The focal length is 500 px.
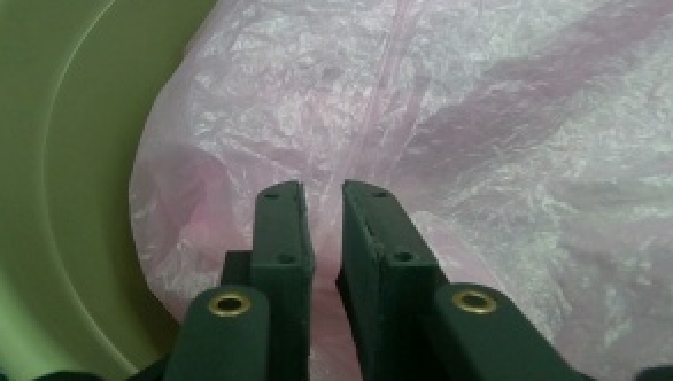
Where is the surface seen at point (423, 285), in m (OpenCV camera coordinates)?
(0.013, 0.014, 0.077)

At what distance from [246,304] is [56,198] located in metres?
0.119

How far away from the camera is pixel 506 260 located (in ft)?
0.488

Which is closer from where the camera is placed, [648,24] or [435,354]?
[435,354]

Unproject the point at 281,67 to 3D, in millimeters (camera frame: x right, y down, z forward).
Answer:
(-19, -41, 167)

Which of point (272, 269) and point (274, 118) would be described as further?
point (274, 118)

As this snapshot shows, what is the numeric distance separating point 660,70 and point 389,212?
13.0cm

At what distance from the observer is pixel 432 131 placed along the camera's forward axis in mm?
161

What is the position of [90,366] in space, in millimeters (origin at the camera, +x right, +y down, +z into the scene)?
(-51, 37, 99)

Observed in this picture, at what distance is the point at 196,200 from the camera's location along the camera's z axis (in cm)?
15.0

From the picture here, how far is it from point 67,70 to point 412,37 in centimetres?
12.4

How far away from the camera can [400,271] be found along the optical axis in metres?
0.076

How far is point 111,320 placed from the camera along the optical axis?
0.134 meters

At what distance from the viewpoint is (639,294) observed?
13.4 centimetres

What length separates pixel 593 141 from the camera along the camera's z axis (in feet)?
0.533

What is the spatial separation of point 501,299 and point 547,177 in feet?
0.320

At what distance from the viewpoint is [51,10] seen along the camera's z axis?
16.8 cm

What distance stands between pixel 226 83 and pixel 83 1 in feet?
0.227

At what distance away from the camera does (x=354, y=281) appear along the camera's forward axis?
0.090m

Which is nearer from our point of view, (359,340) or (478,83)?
(359,340)

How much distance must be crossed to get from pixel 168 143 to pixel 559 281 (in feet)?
0.402
